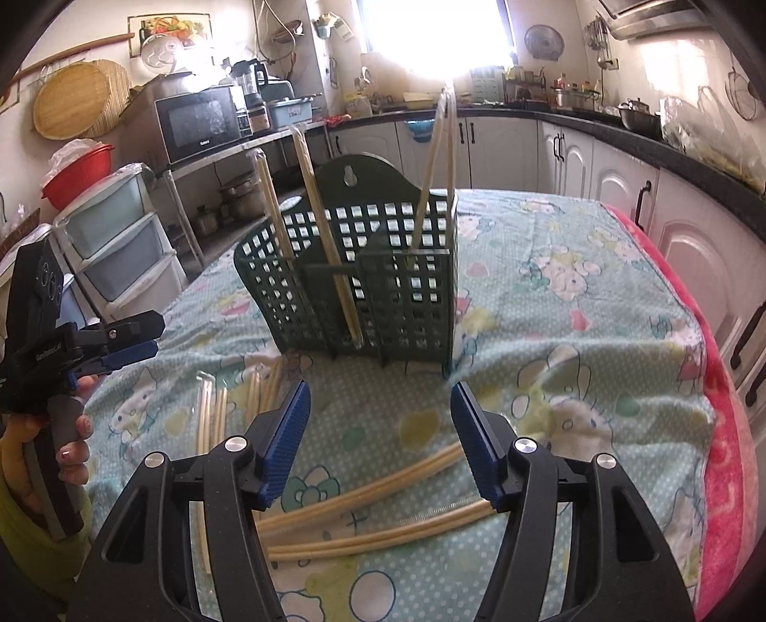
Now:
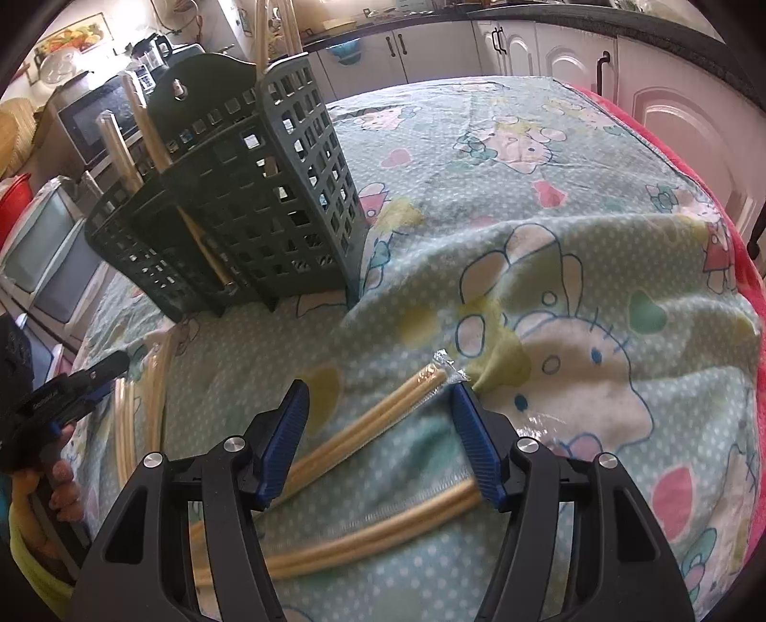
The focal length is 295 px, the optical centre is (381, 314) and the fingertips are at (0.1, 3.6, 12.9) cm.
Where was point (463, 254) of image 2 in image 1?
[522, 358]
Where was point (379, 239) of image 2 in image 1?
[468, 336]
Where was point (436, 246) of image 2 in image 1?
[505, 349]
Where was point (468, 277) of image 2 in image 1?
[523, 372]
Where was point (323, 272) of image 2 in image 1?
[434, 351]
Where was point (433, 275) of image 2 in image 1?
[502, 367]
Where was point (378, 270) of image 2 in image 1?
[470, 357]
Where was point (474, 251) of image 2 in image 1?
[529, 357]
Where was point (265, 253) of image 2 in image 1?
[400, 328]
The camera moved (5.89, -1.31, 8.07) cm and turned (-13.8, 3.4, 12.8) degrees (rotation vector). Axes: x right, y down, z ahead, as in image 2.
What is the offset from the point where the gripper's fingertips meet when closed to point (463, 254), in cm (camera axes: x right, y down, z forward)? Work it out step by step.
Match in image 1: (522, 358)
Lens distortion: too large to triangulate
Depth by eye ≈ 14.0 cm
Right of the camera ≈ 4.1 cm
Down from the camera ≈ -3.0 cm
From the fingertips = (right, down, depth) − fingertips = (4.1, -3.0, 14.0) − (0.1, 3.6, 12.9) = (4.0, -6.6, 1.1) cm
Between the fingers? no
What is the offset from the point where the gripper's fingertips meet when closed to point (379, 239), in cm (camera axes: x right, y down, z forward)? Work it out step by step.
Match in image 1: (468, 336)
Lens distortion: small
Corrected for the turn = (468, 336) rotated by (13.8, -3.4, -12.8) degrees = (446, 247)
Shift in x = 446 − 379 = 67 px
Pixels from centre = 446 − 381 = 65 px
Depth = (focal length × move right − pixels from centre × move ahead) ÷ shift = (295 × 5.89 − 65 × 8.07) ÷ 67 = (1737.55 − 524.55) ÷ 67 = 1213 ÷ 67 = 18.1 cm
Right of the camera = (x − centre x) × depth ÷ focal length = (379 − 381) × 18.1 ÷ 295 = -0.1 cm
Down from the camera = (y − centre y) × depth ÷ focal length = (239 − 314) × 18.1 ÷ 295 = -4.6 cm
From the fingertips = (right, down, depth) − fingertips = (-0.1, -4.6, 18.1) − (0.1, 3.6, 12.9) = (-0.2, -8.2, 5.2) cm
Between the fingers? no
